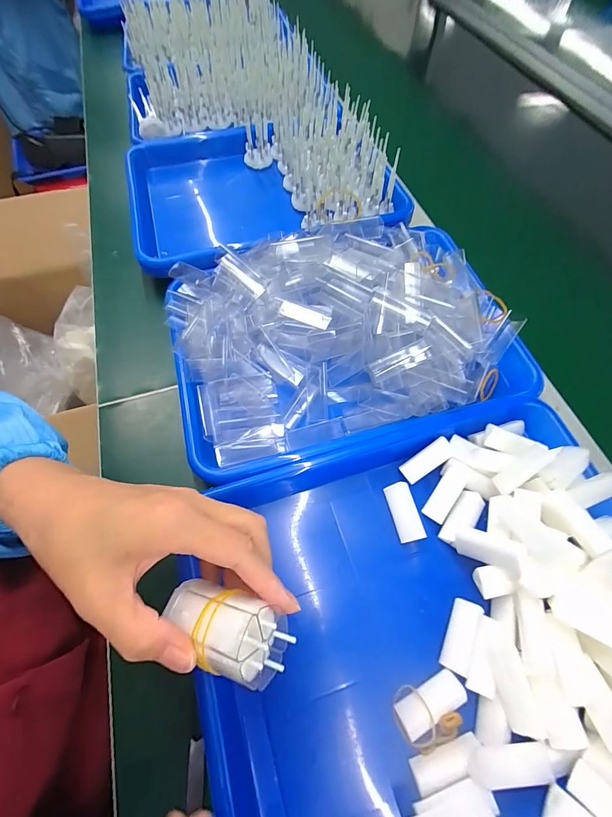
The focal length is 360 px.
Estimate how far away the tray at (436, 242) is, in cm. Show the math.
Edges: (184, 448), (522, 341)
Physical size ≈ 33.5 cm
Apparent size = sqrt((522 - 184)^2 + (448 - 341)^2) = 355 px
Depth = focal length * physical size / apparent size = 360 * 33.5 / 355 = 34.0 cm
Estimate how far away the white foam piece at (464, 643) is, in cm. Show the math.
Edges: (470, 601), (452, 671)
Physical size ≈ 5.1 cm
Apparent size = sqrt((470 - 452)^2 + (671 - 601)^2) = 72 px
Depth = focal length * physical size / apparent size = 360 * 5.1 / 72 = 25.5 cm
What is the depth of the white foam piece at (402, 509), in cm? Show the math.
Edges: (394, 483), (414, 541)
Physical size ≈ 5.1 cm
Apparent size = sqrt((414 - 394)^2 + (541 - 483)^2) = 61 px
Depth = focal length * physical size / apparent size = 360 * 5.1 / 61 = 30.1 cm
